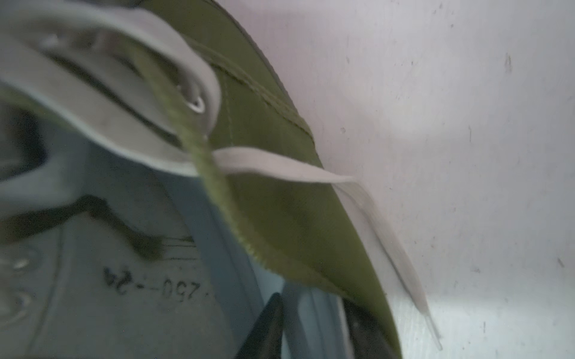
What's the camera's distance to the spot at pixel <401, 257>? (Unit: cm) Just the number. 12.1
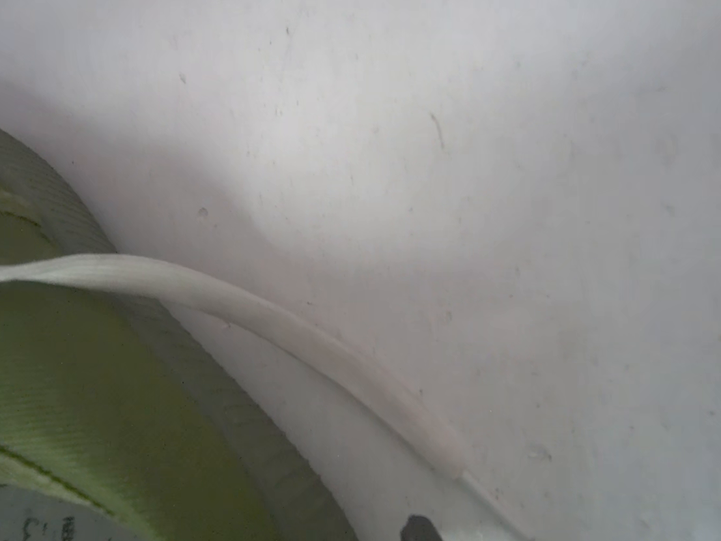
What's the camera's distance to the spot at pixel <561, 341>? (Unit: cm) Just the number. 10.6
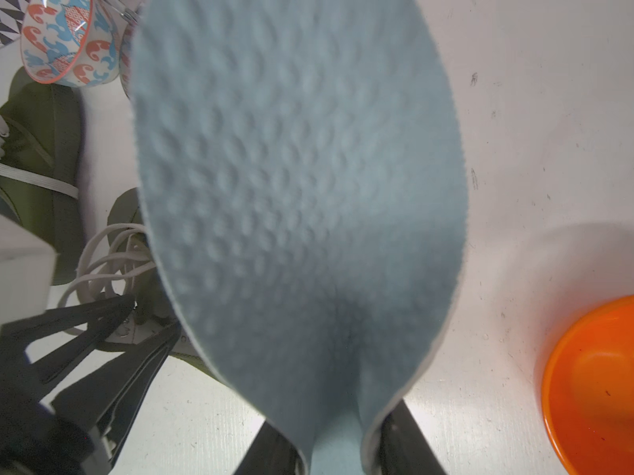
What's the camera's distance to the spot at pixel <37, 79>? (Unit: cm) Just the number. 30.1
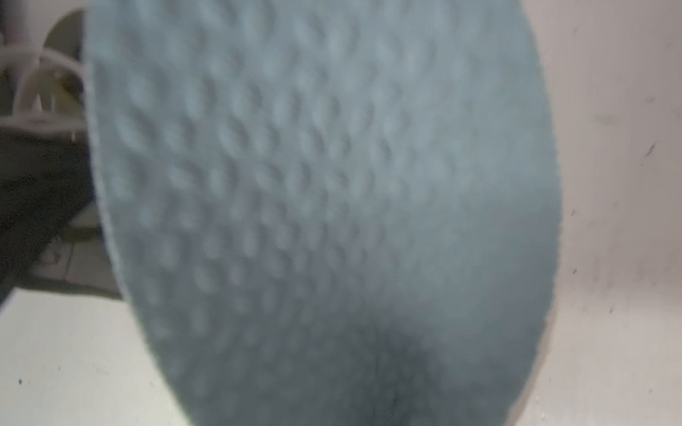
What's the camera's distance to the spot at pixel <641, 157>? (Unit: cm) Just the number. 15.2
